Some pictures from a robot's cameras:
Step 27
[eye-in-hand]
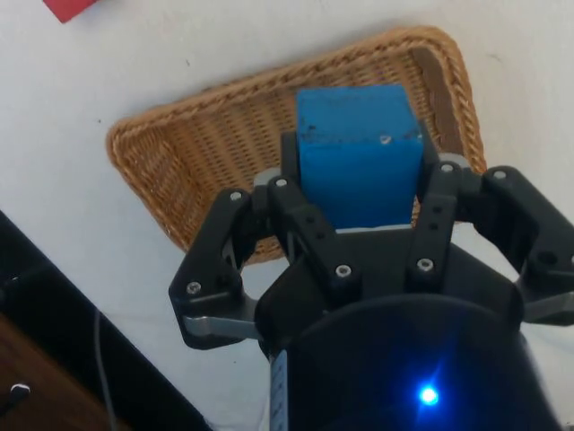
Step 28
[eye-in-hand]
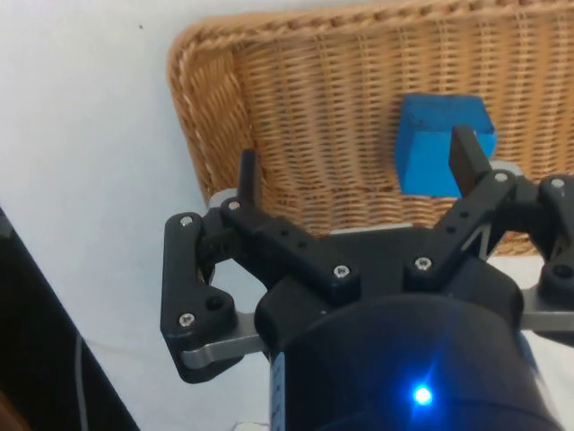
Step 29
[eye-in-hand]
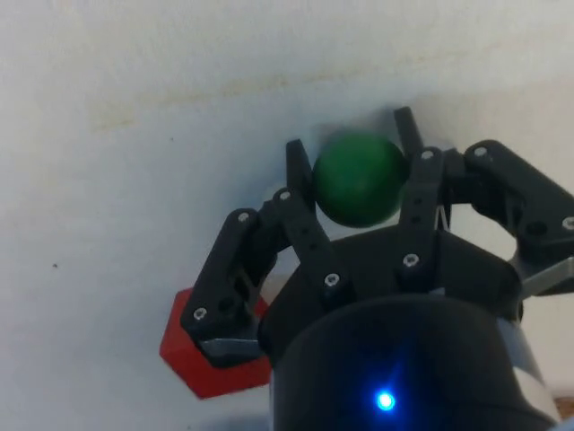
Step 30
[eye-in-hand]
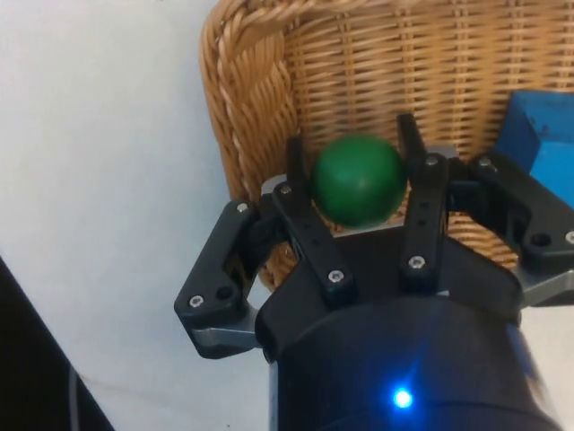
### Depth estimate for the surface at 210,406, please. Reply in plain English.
Around 20.6 inches.

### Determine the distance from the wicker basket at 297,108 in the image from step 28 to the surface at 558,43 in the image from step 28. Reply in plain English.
They're about 6.8 inches apart.

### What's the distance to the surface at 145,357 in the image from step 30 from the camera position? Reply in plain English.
19.0 inches.

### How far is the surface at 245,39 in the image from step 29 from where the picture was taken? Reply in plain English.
It's 9.5 inches away.

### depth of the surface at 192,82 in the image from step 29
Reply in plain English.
Around 10.1 inches.

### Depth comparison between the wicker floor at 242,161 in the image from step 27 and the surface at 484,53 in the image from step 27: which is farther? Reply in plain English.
The more distant is the wicker floor at 242,161 in the image from step 27.

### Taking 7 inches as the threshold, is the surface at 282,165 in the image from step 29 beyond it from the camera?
yes

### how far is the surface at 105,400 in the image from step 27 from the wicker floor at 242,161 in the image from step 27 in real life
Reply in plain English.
Somewhere around 27.0 inches.

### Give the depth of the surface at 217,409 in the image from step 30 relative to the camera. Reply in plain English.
It's 20.7 inches away.

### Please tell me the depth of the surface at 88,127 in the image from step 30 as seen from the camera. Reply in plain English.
Estimated at 13.2 inches.

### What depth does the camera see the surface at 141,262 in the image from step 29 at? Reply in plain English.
It's about 13.0 inches away.

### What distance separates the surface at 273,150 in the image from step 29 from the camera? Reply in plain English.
Estimated at 10.9 inches.

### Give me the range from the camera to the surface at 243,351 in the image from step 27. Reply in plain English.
Maybe 30.1 inches.

